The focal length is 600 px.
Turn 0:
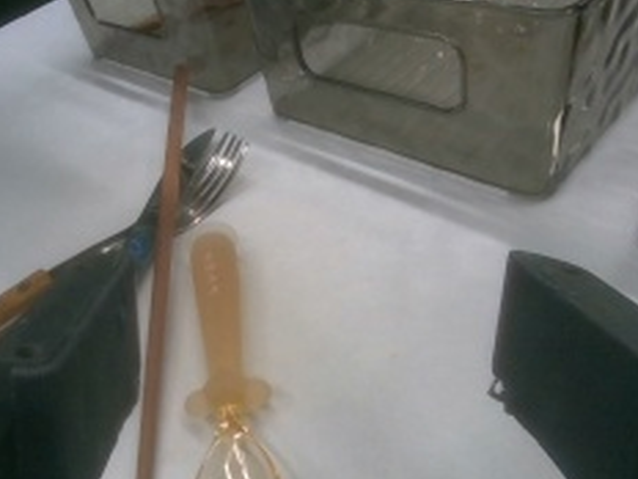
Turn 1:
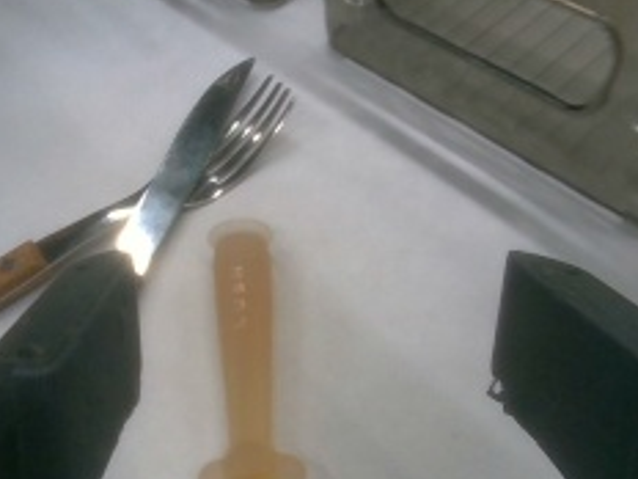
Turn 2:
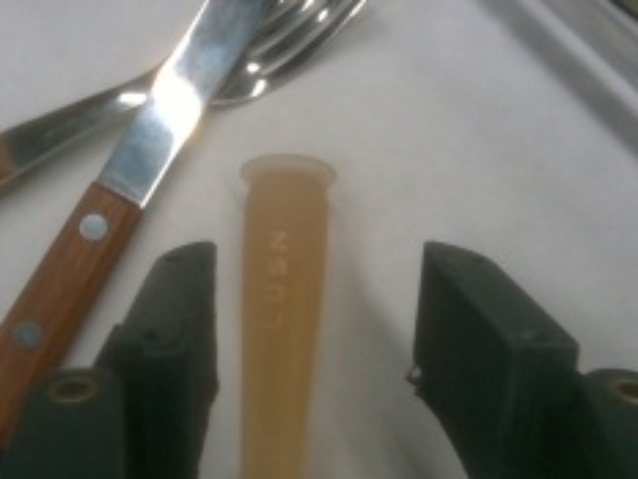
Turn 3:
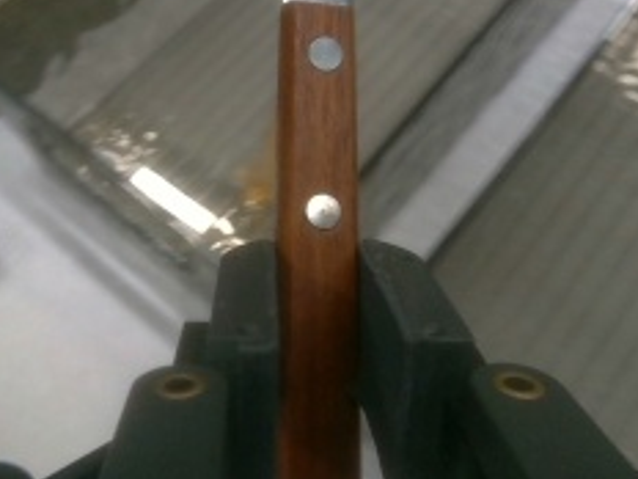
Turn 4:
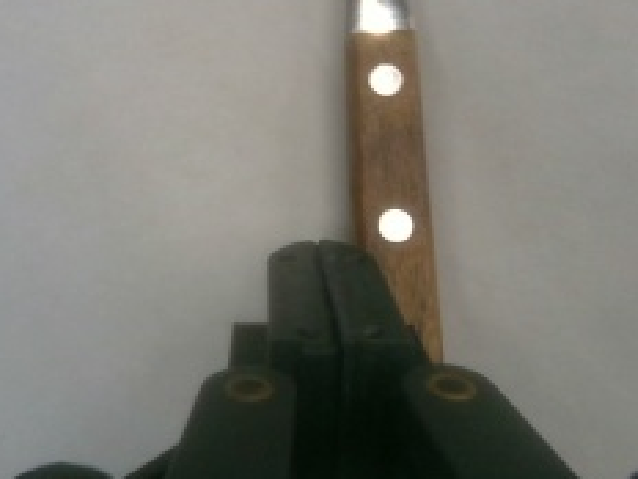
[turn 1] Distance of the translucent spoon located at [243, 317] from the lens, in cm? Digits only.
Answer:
17.1
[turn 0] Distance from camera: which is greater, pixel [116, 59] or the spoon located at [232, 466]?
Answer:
pixel [116, 59]
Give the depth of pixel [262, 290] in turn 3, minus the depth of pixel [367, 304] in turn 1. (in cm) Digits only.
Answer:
-10.5
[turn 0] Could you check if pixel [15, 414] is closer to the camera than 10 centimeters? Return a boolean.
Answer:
true
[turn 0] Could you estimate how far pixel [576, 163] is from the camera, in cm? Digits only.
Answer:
24.8
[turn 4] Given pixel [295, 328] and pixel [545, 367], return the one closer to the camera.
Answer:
pixel [295, 328]
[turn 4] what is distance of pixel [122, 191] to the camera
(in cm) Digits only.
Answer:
11.9
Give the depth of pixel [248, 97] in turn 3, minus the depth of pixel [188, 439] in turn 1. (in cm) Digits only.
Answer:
12.0
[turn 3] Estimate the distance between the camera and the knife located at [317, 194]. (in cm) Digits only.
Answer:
8.7
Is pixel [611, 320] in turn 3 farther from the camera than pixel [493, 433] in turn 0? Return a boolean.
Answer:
true
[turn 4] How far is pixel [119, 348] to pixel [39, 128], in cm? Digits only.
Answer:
4.9
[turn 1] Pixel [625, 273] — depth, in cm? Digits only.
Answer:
18.5
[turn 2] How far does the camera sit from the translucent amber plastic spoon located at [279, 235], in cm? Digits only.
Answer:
12.3
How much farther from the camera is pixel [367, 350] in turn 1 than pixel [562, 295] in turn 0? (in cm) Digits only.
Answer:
9.0
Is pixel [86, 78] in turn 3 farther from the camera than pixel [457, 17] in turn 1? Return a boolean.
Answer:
true
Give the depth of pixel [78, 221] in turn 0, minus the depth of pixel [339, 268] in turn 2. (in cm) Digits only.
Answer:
14.3
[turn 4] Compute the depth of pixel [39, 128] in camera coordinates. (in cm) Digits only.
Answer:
12.1
